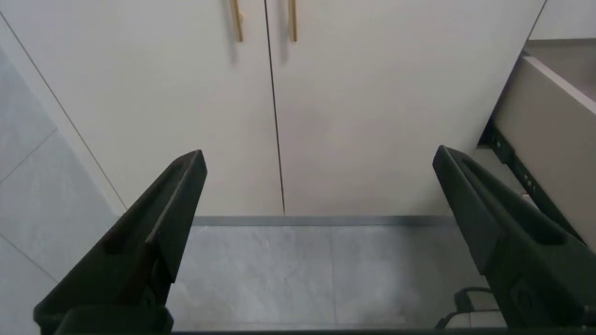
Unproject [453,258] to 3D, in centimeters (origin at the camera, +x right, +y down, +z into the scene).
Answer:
(43.4, 25.6, 85.4)

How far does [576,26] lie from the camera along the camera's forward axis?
1.584 feet

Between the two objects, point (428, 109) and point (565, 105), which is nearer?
point (565, 105)

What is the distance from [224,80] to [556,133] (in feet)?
1.798

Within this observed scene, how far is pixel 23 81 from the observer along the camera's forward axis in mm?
549

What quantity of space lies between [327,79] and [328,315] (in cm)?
56.5

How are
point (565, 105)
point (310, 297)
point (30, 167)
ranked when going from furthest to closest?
point (310, 297) → point (30, 167) → point (565, 105)

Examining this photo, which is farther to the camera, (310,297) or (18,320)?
(310,297)

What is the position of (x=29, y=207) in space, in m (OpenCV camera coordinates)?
(-0.499, 0.075, 0.565)

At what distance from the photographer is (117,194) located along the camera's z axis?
0.772m

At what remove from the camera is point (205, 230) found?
3.169ft

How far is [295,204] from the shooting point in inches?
31.91

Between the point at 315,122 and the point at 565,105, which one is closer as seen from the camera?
the point at 565,105

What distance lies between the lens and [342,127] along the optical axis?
627 mm

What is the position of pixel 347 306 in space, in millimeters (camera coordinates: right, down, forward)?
(124, 350, 771)

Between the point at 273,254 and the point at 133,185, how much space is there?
1.377ft

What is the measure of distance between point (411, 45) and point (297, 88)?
0.672ft

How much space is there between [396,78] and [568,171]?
298 millimetres

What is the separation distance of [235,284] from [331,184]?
38.2 centimetres

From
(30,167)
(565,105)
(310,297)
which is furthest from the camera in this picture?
(310,297)

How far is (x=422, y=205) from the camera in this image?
0.808 meters

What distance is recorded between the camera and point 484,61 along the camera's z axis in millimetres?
524

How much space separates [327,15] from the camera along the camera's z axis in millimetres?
475
